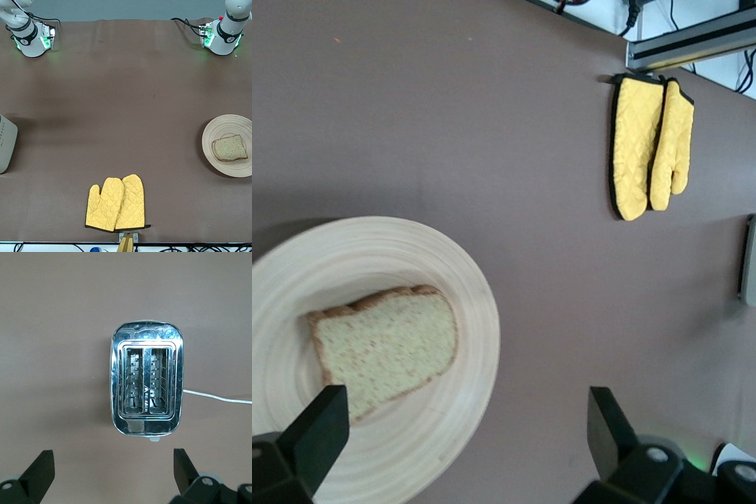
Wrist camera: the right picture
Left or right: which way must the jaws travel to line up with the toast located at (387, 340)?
left
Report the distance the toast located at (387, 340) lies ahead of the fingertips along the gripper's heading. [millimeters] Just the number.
234
